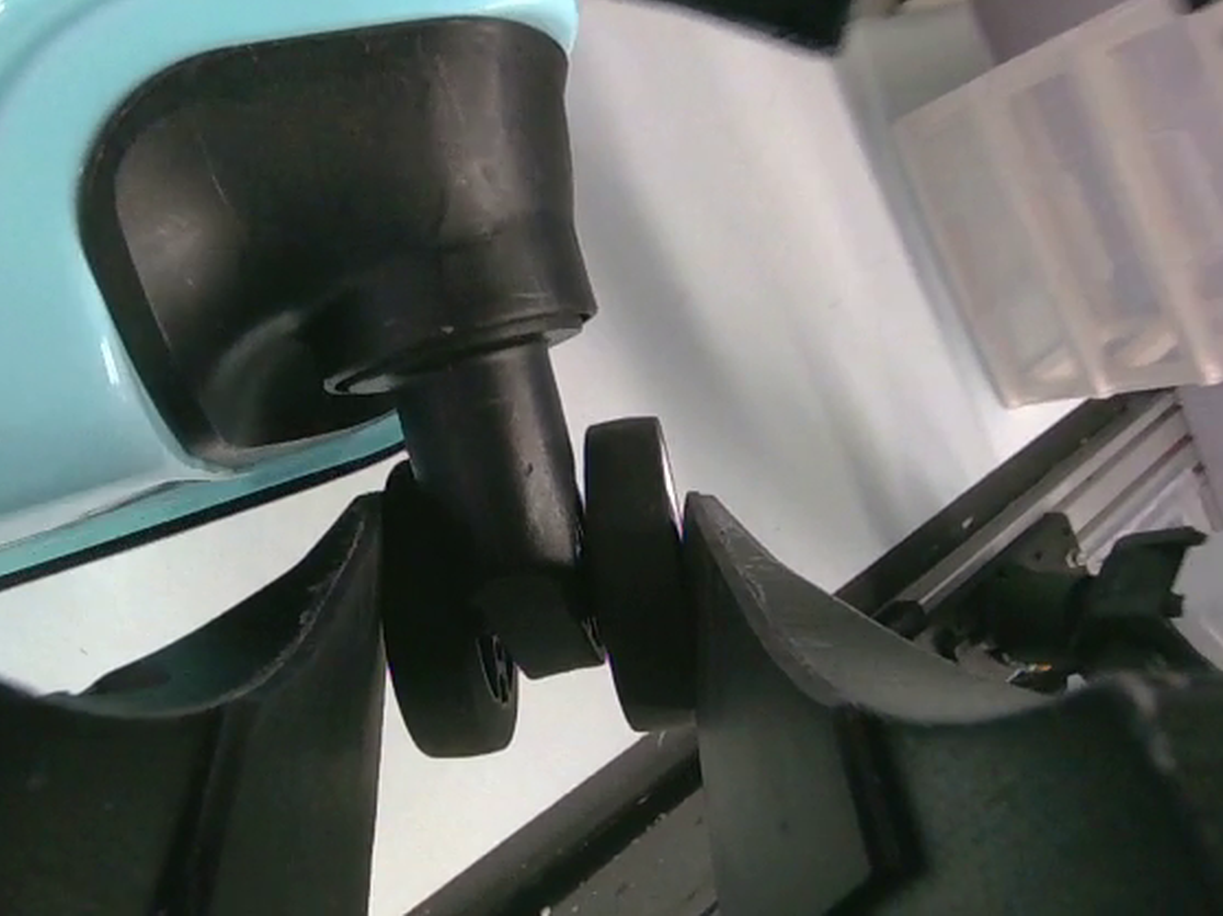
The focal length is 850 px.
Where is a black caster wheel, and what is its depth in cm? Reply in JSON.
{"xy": [627, 564], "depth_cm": 13.3}
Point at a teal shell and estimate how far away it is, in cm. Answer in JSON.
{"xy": [115, 38], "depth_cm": 10.5}
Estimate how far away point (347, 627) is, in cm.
10.6
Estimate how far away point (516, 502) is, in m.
0.127
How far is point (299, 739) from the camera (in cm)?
8.7
